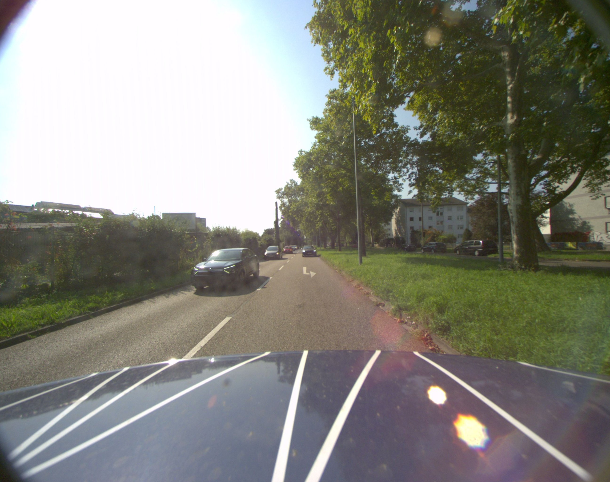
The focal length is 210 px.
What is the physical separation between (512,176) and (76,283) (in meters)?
16.1

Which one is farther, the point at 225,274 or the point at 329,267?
the point at 329,267

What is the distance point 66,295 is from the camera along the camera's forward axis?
22.7ft

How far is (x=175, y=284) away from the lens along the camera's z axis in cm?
916

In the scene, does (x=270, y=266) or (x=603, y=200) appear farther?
(x=603, y=200)

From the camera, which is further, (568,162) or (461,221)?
(461,221)

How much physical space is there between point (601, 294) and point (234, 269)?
9.86 metres

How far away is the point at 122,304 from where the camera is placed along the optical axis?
6234 mm

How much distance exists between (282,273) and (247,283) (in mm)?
3220

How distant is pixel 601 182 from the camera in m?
20.0

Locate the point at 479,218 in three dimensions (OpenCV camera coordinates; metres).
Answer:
(27.53, -3.86, 33.99)

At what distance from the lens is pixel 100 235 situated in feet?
26.4

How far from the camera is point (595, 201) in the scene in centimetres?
2379

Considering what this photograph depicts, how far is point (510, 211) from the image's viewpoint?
8.32m

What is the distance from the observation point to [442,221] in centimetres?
6558

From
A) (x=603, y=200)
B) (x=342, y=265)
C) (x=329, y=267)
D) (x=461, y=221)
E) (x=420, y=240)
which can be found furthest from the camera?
(x=461, y=221)

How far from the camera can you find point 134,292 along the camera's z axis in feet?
22.9

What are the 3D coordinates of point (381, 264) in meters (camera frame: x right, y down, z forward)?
(4.07, 1.15, 11.61)

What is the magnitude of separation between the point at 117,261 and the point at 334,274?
31.0 feet

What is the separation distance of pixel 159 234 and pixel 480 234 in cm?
4045

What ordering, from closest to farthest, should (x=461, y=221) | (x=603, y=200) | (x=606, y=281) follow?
(x=606, y=281) → (x=603, y=200) → (x=461, y=221)

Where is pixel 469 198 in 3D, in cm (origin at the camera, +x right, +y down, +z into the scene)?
(2281, -621, 2999)

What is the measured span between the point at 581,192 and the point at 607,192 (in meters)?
2.34
